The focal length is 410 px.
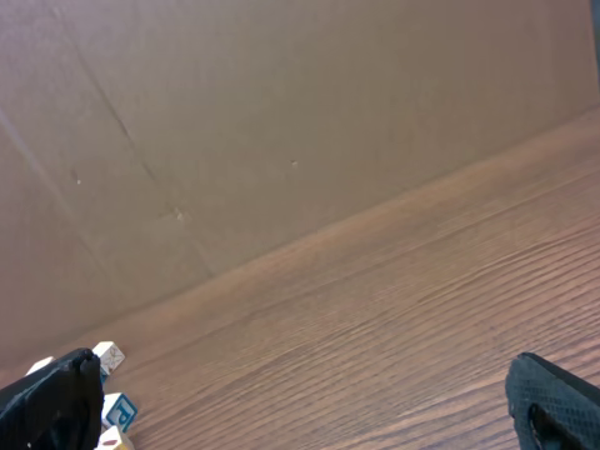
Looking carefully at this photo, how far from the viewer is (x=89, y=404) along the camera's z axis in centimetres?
9.0

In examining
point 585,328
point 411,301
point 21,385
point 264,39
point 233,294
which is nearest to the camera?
point 21,385

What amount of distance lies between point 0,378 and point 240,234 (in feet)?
1.515

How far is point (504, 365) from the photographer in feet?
0.956

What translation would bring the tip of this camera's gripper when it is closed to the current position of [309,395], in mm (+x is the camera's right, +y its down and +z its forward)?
(5, 113, 255)

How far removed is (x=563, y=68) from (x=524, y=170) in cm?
18.7

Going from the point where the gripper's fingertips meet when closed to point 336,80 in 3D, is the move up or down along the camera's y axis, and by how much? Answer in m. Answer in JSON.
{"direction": "up", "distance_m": 0.234}

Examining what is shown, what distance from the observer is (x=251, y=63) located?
1.781 feet

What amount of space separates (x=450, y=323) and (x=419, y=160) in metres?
0.322

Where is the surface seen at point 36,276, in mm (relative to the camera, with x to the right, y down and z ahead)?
(-413, 82, 649)

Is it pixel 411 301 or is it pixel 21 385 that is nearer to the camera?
pixel 21 385

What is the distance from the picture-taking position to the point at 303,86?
21.97 inches

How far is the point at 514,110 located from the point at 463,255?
0.302 meters

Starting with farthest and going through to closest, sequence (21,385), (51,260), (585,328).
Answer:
1. (51,260)
2. (585,328)
3. (21,385)

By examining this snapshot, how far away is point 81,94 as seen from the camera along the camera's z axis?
1.788 feet

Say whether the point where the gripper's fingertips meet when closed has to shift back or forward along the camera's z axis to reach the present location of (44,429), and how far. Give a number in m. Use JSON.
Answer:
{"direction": "back", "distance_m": 0.018}

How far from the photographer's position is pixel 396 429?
285 millimetres

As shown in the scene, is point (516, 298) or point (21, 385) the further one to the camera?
point (516, 298)

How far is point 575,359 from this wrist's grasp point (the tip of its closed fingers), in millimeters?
264

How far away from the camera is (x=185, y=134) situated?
572 mm

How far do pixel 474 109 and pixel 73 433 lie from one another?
626 millimetres

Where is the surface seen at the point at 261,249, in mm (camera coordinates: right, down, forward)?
(-59, 39, 648)

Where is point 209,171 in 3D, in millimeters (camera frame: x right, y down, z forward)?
(-131, -77, 594)

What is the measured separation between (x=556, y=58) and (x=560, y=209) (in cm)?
28.6

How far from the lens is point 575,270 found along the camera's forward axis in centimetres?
33.9

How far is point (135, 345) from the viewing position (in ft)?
1.874

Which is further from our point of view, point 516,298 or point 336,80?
point 336,80
